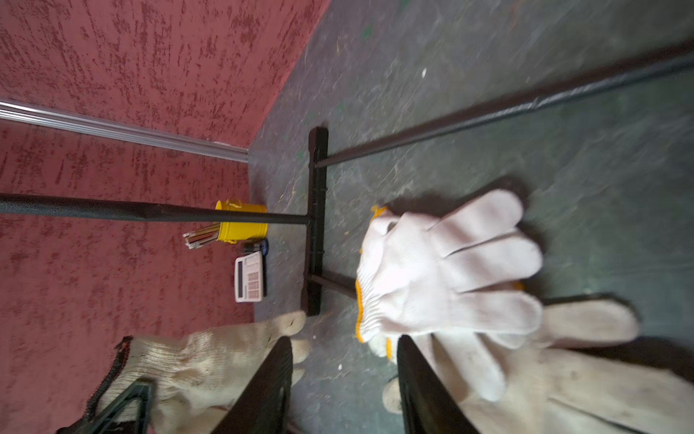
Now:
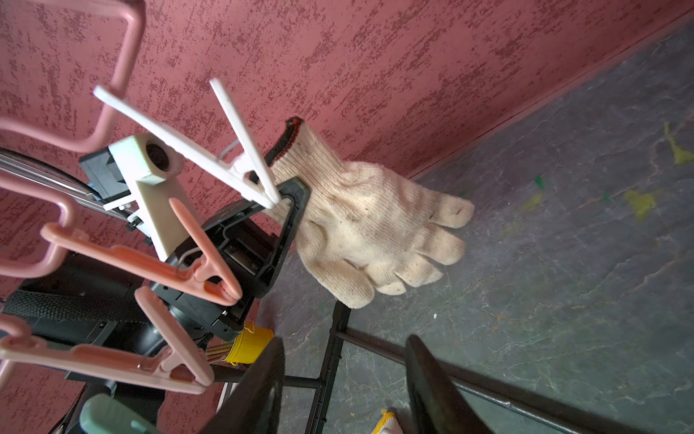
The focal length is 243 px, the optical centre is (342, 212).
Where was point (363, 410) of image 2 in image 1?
[356, 223]
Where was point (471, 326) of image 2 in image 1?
[475, 49]
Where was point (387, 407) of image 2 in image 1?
[379, 205]
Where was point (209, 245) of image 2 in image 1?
moved
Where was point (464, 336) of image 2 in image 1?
[466, 69]
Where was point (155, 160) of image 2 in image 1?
moved
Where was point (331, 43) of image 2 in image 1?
out of view
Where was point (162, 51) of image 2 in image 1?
out of view
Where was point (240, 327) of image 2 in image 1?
moved
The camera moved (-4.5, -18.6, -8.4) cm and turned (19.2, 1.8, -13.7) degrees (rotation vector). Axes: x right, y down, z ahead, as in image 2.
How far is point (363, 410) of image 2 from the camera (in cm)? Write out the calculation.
Same point in image 1: (356, 223)
Lens distortion: small, but non-square pixels can throw off triangulation
Estimated depth ≈ 42.5 cm
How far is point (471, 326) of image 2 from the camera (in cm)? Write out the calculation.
Same point in image 1: (475, 49)
Lens distortion: small, but non-square pixels can throw off triangulation
Estimated depth ≈ 35.8 cm
